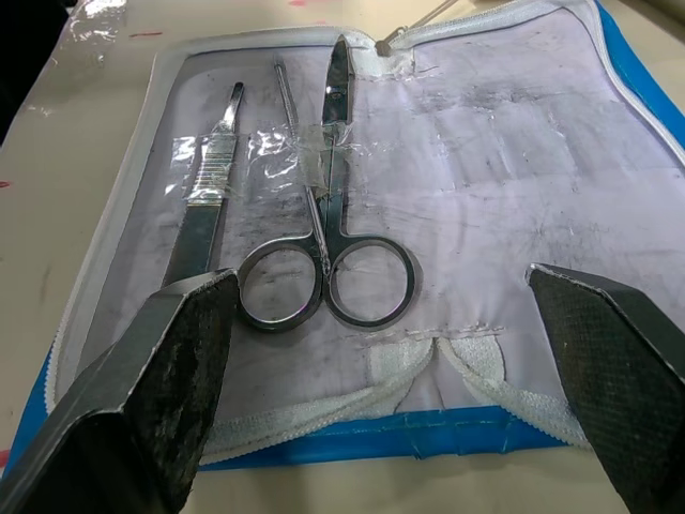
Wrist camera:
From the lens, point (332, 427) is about 85mm away.
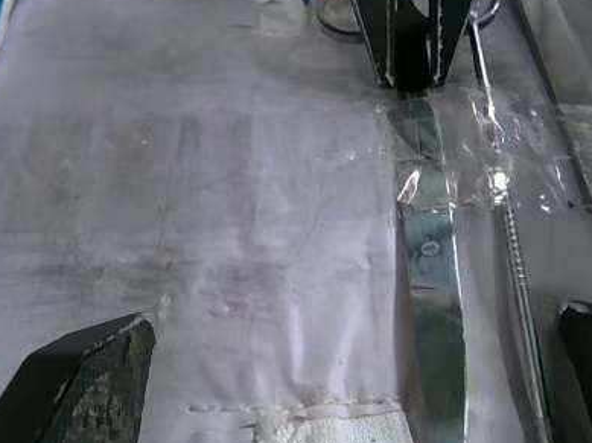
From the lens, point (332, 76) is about 146mm away.
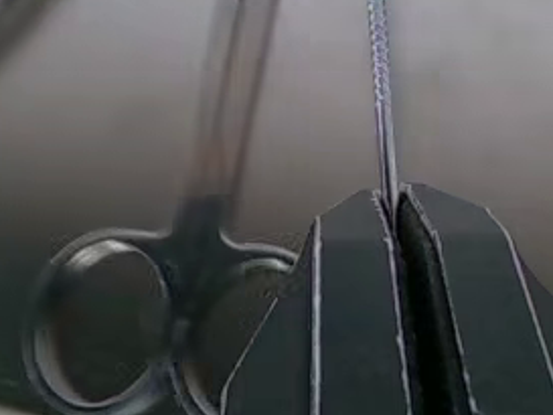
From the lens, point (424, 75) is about 128mm away.
